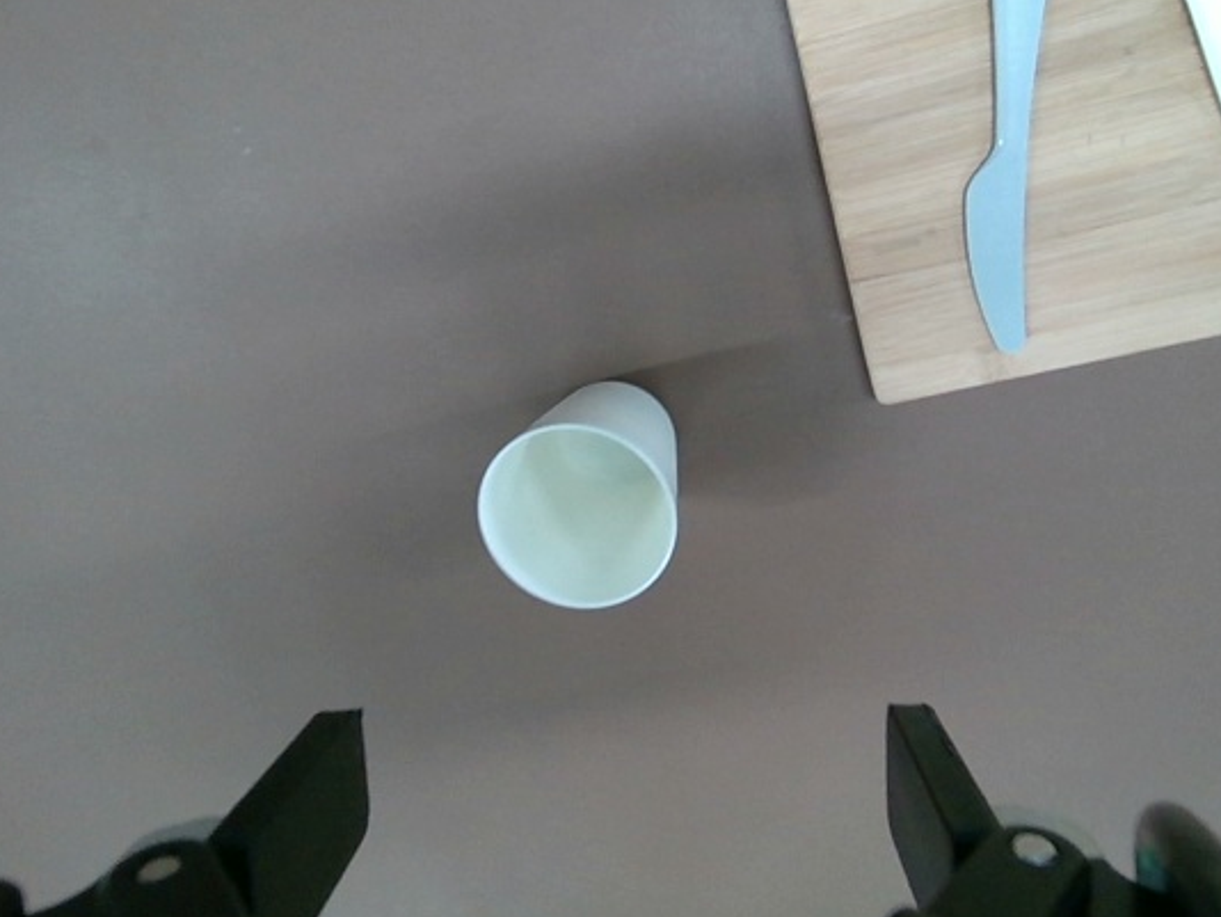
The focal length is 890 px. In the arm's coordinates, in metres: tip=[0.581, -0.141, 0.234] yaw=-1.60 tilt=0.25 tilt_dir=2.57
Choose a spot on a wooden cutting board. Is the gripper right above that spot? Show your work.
Wooden cutting board: at (1169, 236)
Going straight down, the gripper lands at: (724, 356)
Error right in the picture: about 0.173 m
Error up in the picture: about 0.055 m
Picture right, in the arm's axes = (cos(yaw), sin(yaw)) = (cos(-1.60), sin(-1.60)) = (-0.029, -1.000)
Picture up, in the arm's axes = (-sin(yaw), cos(yaw)) = (1.000, -0.029)
Move = error right * picture right + error up * picture up = 0.173 * (-0.029, -1.000) + 0.055 * (1.000, -0.029) = (0.050, -0.175) m
Target = tip + move = (0.581, -0.141) + (0.050, -0.175) = (0.631, -0.316) m
Length of the move = sqrt(0.050^2 + (-0.175)^2) = 0.182 m
Lined up (within 0.02 m)? 0.182 >= 0.02, so no
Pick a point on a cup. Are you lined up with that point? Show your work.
Cup: at (579, 492)
Going straight down, the gripper lands at: (724, 356)
Error right in the picture: about -0.060 m
Error up in the picture: about -0.052 m
Picture right, in the arm's axes = (cos(yaw), sin(yaw)) = (cos(-1.60), sin(-1.60)) = (-0.029, -1.000)
Picture up, in the arm's axes = (-sin(yaw), cos(yaw)) = (1.000, -0.029)
Move = error right * picture right + error up * picture up = -0.060 * (-0.029, -1.000) + (-0.052) * (1.000, -0.029) = (-0.050, 0.062) m
Target = tip + move = (0.581, -0.141) + (-0.050, 0.062) = (0.531, -0.079) m
Length of the move = sqrt((-0.050)^2 + 0.062^2) = 0.080 m
Lined up (within 0.02 m)? 0.080 >= 0.02, so no
